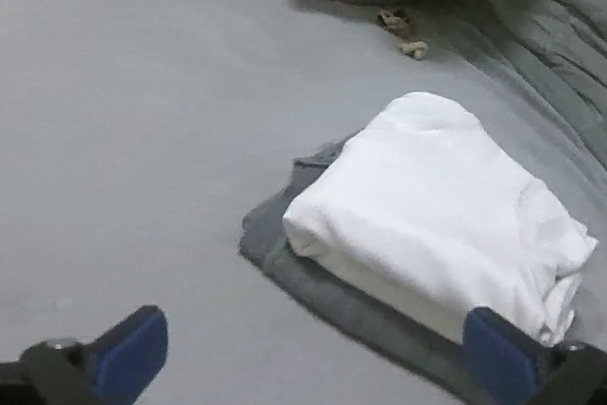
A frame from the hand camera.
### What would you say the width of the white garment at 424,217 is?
0.179 metres

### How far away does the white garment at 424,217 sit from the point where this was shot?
0.330 metres

